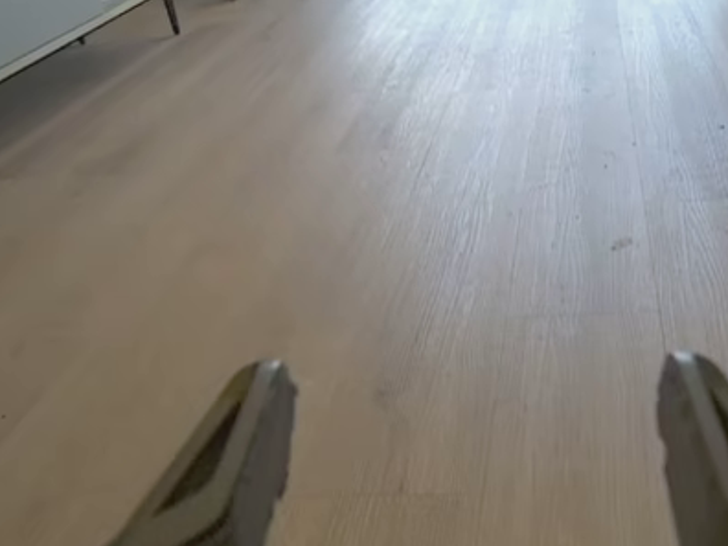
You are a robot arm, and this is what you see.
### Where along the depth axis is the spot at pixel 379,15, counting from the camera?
Approximately 106.3 inches

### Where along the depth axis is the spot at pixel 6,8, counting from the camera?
Approximately 79.2 inches

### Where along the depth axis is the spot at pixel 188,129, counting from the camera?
Approximately 79.3 inches

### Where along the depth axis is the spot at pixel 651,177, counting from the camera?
Approximately 54.3 inches

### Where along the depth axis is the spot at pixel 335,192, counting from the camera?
Approximately 61.1 inches

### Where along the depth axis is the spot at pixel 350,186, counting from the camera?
Approximately 61.2 inches

